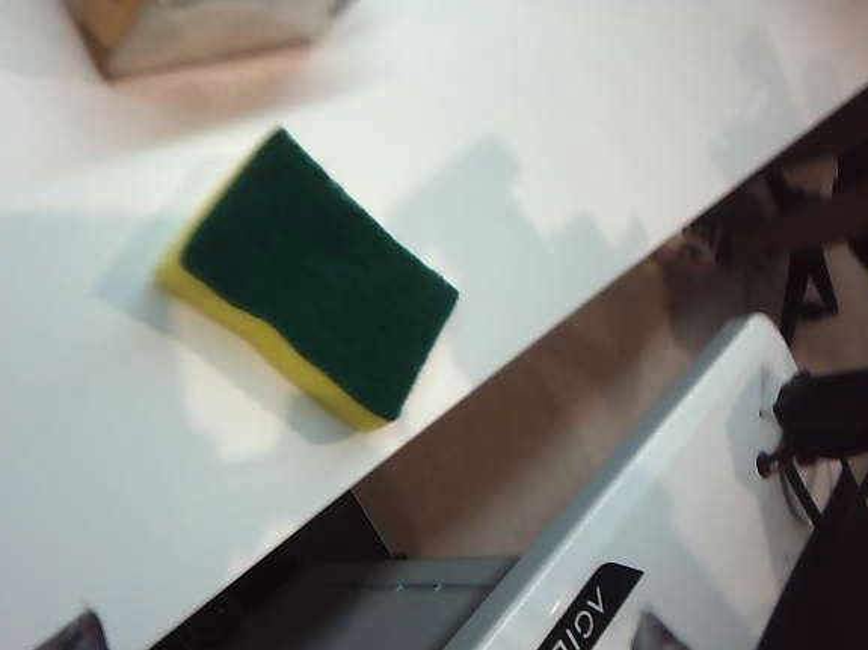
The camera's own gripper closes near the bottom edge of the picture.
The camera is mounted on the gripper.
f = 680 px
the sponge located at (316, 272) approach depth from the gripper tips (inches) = 6.9
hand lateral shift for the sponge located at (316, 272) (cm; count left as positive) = 3.7
